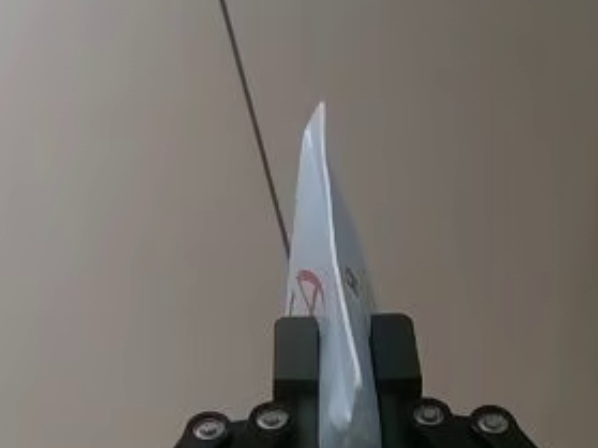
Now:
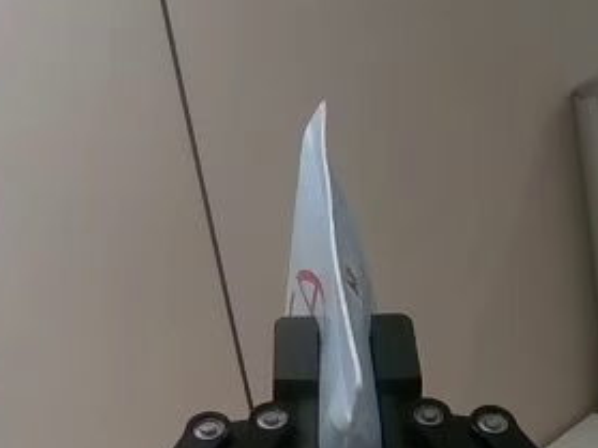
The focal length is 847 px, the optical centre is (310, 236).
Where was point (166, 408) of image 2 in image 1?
hidden
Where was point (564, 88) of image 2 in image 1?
out of view
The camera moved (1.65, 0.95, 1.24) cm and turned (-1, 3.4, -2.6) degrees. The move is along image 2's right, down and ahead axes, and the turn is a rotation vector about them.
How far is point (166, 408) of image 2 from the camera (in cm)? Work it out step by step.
Same point in image 1: hidden, so can't triangulate
Depth by eye ≈ 50.8 cm
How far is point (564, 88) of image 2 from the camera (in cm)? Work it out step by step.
Same point in image 1: out of view, so can't triangulate
Depth by eye ≈ 66.5 cm
